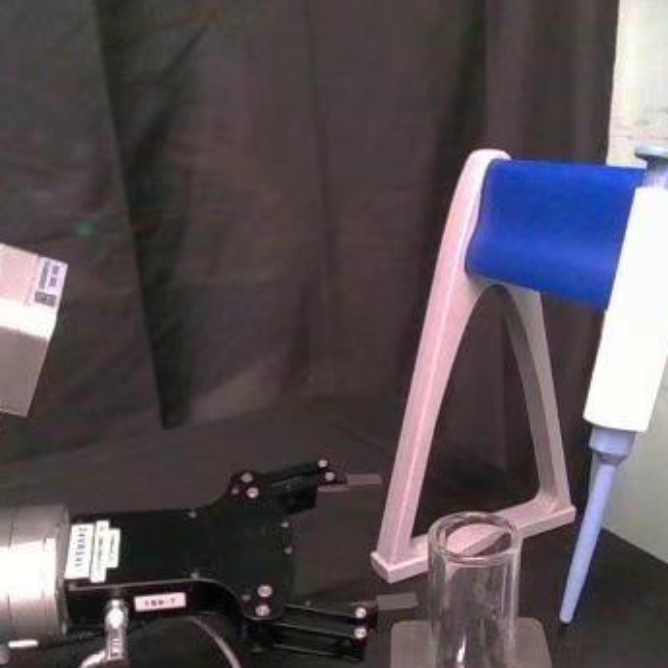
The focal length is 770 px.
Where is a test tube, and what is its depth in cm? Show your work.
Pixel: (473, 545)
Endpoints: (430, 656), (513, 656)
Span in pixels = 513 - 430 = 83 px
True span ≈ 1.5 cm
Distance = focal length * true span / span in pixels = 770 * 1.5 / 83 = 13.9 cm
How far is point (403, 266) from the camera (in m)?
0.805
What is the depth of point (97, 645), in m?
0.445
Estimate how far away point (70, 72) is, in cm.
59.8
